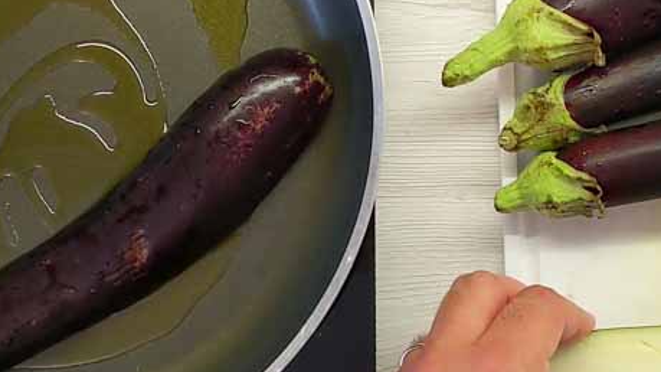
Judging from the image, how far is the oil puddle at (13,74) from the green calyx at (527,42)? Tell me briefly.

My estimate is 0.217 m.

